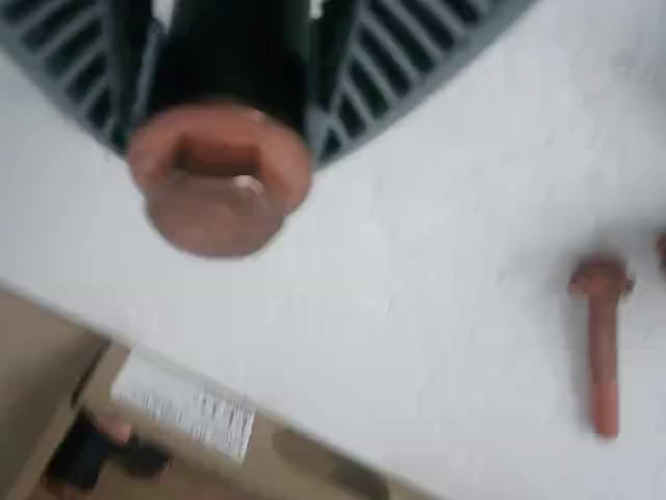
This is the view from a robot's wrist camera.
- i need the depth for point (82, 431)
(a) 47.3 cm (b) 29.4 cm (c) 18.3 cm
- b
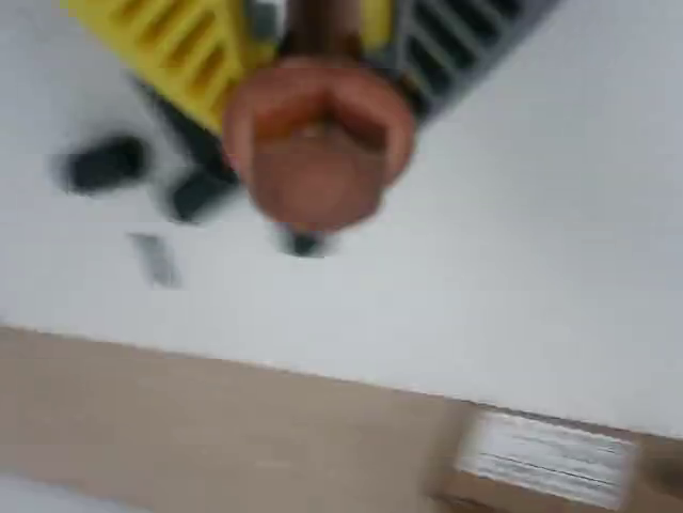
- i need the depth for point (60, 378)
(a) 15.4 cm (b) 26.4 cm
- b
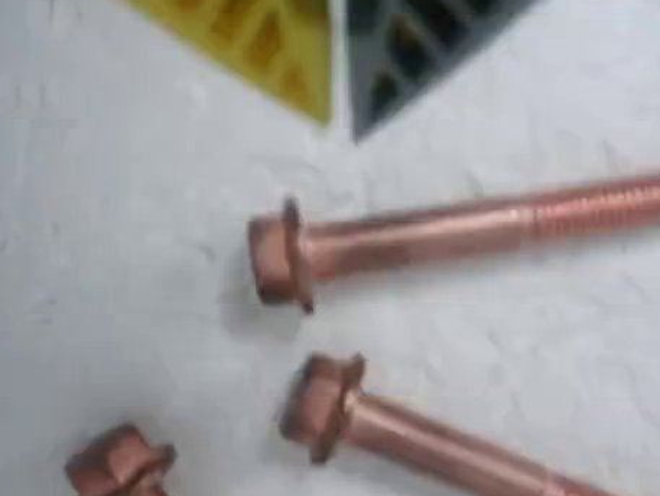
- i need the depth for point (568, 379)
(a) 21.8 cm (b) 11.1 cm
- a
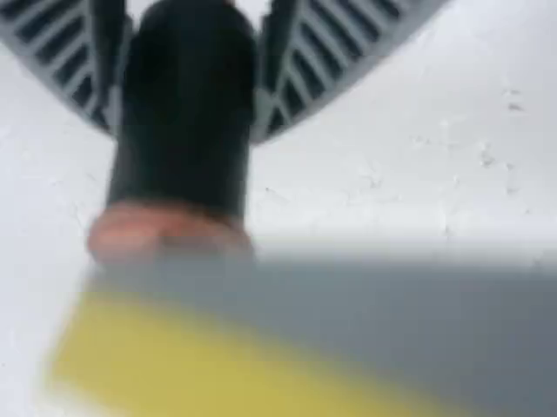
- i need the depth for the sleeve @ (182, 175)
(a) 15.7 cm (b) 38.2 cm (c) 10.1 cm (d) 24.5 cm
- c
